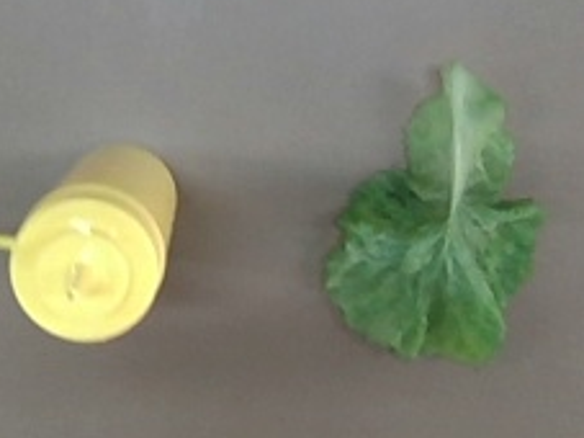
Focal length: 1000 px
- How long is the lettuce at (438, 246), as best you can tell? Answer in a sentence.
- Measured end to end, the lettuce at (438, 246) is approximately 0.161 m.
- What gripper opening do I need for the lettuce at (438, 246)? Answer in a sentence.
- From the image, the width of the lettuce at (438, 246) is estimated at 0.107 m.
